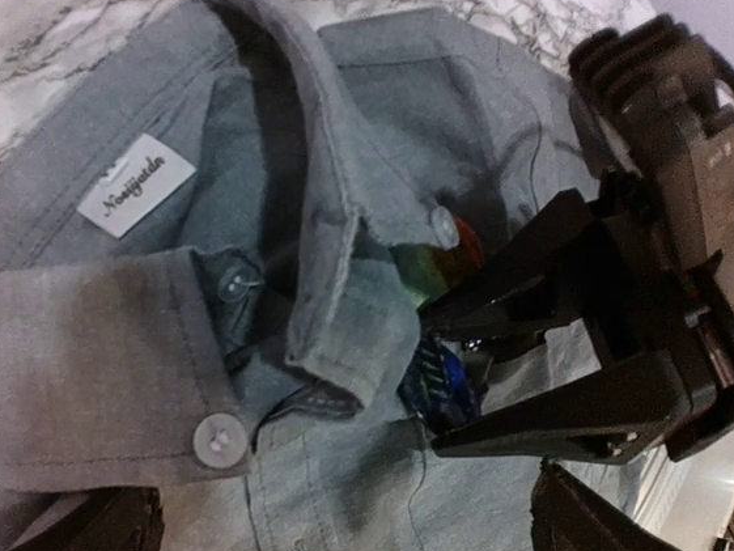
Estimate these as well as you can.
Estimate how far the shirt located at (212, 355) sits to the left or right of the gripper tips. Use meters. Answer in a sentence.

The horizontal offset in the image from the tool tip to the shirt located at (212, 355) is 0.029 meters to the left.

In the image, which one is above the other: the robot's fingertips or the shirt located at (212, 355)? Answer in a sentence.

The shirt located at (212, 355) appears above the robot's fingertips in the image.

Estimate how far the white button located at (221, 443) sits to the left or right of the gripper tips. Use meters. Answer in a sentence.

The horizontal offset in the image from the tool tip to the white button located at (221, 443) is 0.025 meters to the left.

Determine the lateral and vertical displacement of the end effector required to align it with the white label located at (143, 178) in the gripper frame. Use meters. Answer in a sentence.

The sideways and vertical offset from the gripper's axis to the white label located at (143, 178) is 0.061 meters to the left and 0.059 meters up.

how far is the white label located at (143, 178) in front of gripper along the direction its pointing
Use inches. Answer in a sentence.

Counting only the direction the gripper points, the white label located at (143, 178) is ahead of the jaw tips by 2.4 inches.

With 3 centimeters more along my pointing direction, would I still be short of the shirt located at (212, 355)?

no

